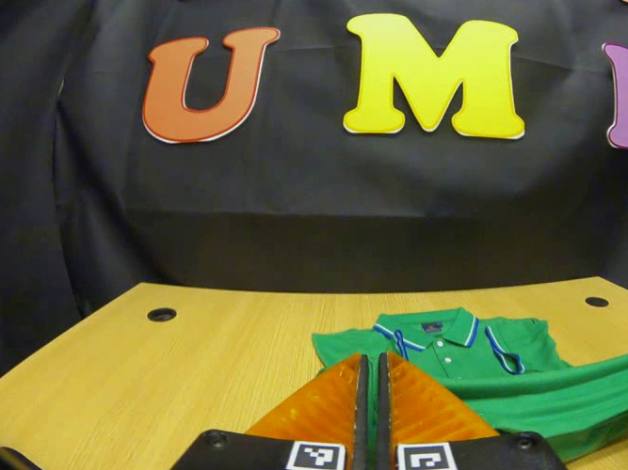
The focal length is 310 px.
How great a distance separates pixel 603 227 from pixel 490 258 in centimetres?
30.7

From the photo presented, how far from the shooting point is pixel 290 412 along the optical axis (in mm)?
93

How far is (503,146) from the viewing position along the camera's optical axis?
478 mm

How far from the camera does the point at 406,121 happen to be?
507 mm

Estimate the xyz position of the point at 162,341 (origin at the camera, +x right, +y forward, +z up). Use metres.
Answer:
(-0.245, 0.402, -0.181)

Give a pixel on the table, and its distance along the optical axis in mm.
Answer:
(153,385), 300 mm

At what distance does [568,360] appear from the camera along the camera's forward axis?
26.2 cm

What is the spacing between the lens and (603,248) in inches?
17.78

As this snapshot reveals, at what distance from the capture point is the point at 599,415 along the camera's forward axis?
0.15 meters

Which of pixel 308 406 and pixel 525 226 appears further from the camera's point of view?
pixel 525 226

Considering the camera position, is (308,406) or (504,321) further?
(504,321)

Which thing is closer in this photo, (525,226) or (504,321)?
(504,321)

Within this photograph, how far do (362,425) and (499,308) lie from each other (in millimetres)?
487

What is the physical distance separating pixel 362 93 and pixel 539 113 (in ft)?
1.23

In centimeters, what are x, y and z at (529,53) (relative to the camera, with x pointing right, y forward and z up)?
(44.3, 42.3, 47.6)

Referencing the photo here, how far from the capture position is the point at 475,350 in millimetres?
338

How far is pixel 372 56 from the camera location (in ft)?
1.61

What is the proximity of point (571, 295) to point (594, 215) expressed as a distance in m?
0.22
